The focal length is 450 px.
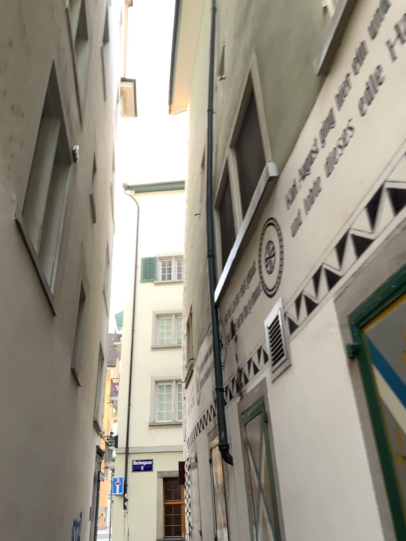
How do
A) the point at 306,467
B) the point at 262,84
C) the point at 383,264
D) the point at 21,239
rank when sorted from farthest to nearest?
the point at 262,84, the point at 21,239, the point at 306,467, the point at 383,264

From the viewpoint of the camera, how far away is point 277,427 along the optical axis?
372 cm

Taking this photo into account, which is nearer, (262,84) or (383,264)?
(383,264)

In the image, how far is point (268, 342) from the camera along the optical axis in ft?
12.8

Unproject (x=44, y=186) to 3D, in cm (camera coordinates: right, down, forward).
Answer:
(-166, -86, 472)

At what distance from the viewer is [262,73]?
158 inches

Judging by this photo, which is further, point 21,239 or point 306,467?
point 21,239

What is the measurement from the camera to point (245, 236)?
4832 mm

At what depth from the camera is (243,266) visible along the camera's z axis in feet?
16.2

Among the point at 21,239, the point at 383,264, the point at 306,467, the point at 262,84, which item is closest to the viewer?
the point at 383,264

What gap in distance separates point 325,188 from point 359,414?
1.34 m

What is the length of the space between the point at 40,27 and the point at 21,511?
4106mm

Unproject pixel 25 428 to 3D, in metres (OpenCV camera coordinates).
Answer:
(-1.58, 1.42, 4.02)

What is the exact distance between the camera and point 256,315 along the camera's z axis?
4410 millimetres

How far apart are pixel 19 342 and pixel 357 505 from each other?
8.38ft

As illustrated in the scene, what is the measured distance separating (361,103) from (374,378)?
1.40m

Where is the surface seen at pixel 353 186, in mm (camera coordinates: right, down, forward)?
(799, -445, 2430)

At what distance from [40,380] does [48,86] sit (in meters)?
2.86

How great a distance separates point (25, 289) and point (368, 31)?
2.90 meters

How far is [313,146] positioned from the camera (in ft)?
9.99

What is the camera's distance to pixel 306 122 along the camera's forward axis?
312 centimetres

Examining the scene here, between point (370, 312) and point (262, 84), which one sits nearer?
point (370, 312)

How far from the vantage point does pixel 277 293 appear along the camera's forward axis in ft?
12.4
